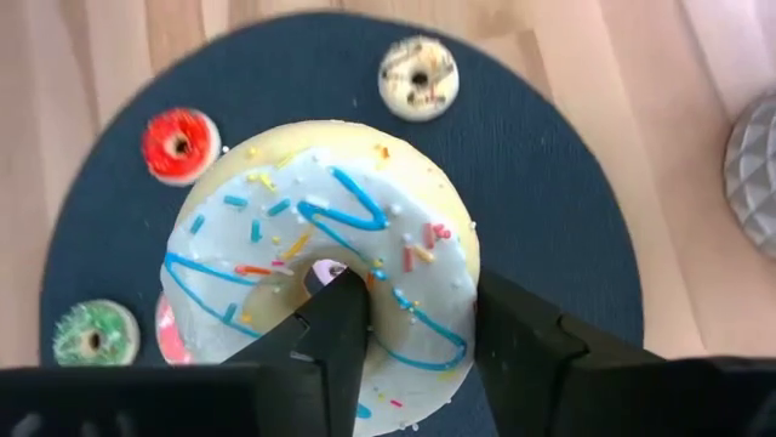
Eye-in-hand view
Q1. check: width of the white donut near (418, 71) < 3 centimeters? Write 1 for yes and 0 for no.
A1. 0

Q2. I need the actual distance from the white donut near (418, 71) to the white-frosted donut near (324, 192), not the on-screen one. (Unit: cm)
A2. 18.2 centimeters

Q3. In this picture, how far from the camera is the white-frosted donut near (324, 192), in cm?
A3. 8.1 centimeters

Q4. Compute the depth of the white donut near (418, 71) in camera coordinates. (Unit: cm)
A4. 23.9 centimeters

